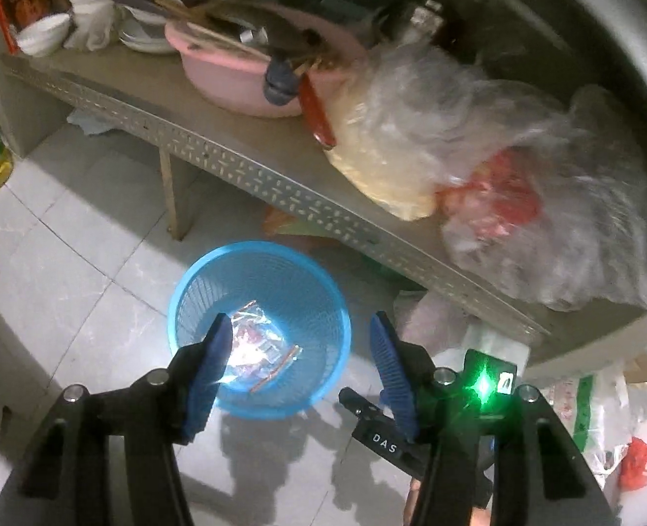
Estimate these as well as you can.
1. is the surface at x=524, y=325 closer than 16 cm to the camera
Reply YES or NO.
NO
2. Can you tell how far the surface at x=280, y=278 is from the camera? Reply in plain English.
The camera is 50 cm from the surface at x=280, y=278.
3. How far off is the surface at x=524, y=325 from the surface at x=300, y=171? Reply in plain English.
Estimated: 39 cm.
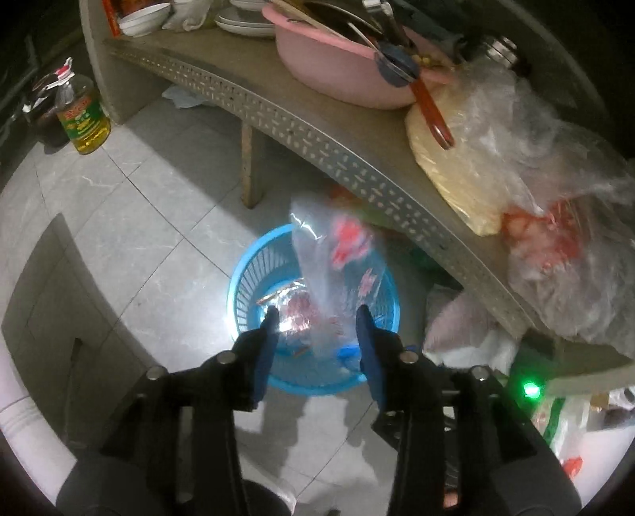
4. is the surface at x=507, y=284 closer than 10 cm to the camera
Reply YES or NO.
NO
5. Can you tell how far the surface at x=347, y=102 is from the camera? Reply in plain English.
The camera is 27 cm from the surface at x=347, y=102.
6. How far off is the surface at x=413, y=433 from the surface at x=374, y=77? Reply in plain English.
Estimated: 28 cm.
